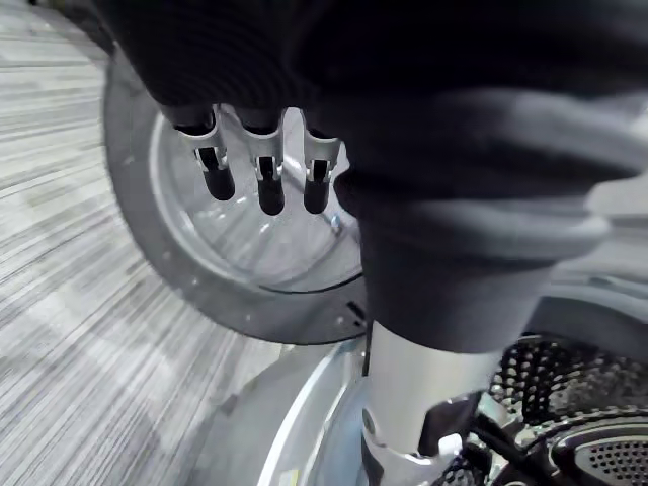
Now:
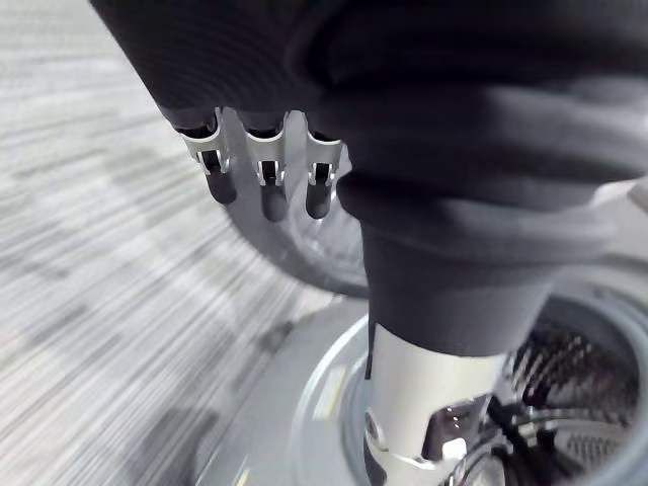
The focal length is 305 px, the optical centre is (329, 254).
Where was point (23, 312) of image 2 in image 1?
out of view
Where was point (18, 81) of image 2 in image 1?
out of view
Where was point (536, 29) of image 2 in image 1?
on the gripper
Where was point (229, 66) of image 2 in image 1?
on the gripper
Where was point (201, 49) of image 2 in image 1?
on the gripper
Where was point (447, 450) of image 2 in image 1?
on the gripper
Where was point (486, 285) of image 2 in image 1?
on the gripper
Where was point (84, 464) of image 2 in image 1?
out of view
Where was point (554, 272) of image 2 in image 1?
on the gripper
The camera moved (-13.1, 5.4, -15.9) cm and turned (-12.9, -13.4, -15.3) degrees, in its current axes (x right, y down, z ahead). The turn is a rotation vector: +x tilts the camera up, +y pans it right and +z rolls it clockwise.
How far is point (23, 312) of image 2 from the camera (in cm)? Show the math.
Same point in image 1: out of view, so can't triangulate
Depth by eye ~ 42.0 cm
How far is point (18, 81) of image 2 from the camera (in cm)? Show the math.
Same point in image 1: out of view, so can't triangulate
Depth by eye ~ 50.8 cm
